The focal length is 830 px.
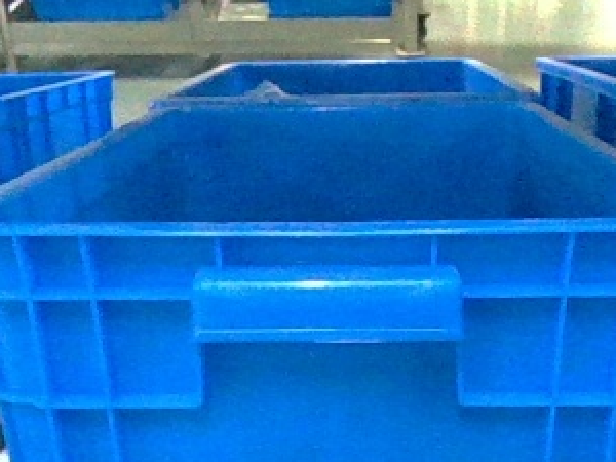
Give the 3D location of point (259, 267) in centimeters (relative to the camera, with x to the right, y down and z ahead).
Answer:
(-1.8, 1.5, 32.1)

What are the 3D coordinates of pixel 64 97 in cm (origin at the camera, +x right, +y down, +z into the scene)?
(-28.5, -15.4, 102.7)

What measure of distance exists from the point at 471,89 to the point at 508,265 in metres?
0.801

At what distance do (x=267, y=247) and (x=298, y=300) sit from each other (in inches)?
0.94

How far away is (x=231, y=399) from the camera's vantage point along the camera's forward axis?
1.126ft

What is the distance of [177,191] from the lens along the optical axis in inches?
28.38

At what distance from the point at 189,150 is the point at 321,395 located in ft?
1.445

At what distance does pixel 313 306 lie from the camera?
31.2 cm

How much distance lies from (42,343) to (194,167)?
16.53 inches

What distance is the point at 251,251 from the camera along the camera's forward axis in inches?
12.62

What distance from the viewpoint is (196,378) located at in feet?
1.118

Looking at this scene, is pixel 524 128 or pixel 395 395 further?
pixel 524 128

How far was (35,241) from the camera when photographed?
0.328m

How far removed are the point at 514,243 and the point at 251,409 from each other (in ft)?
0.419

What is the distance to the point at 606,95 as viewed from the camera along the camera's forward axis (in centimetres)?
84.6

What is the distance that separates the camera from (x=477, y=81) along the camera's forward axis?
3.387ft

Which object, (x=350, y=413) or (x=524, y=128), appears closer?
(x=350, y=413)

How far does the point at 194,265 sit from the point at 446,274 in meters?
0.096

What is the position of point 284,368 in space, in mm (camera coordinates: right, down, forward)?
(-10, 56, 336)

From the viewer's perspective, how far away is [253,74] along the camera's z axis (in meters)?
1.178
